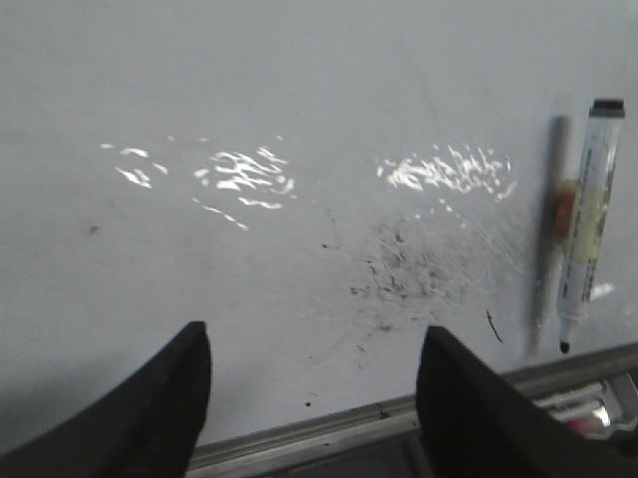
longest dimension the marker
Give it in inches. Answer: 5.6 in
